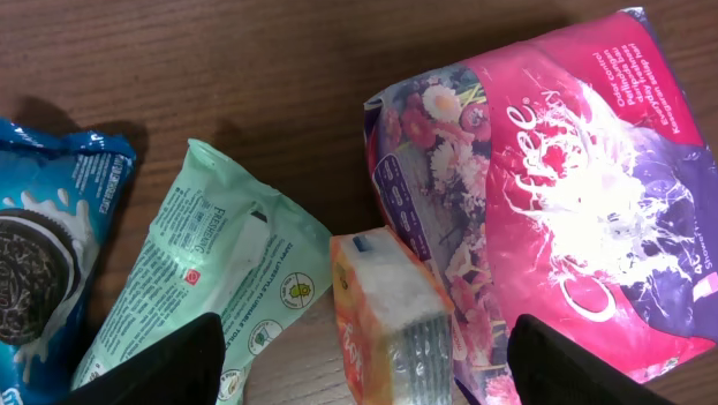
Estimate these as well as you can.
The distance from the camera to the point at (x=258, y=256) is fourteen centimetres.
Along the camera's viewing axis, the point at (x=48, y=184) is fourteen centimetres out.
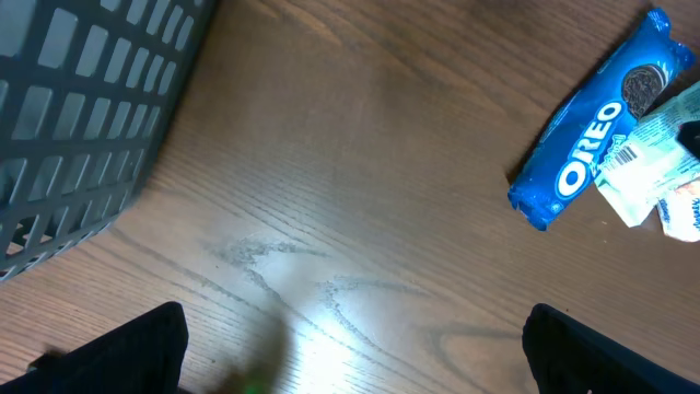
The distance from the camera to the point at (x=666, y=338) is thirty-five centimetres.
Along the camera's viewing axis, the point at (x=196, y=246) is thirty-four centimetres out.
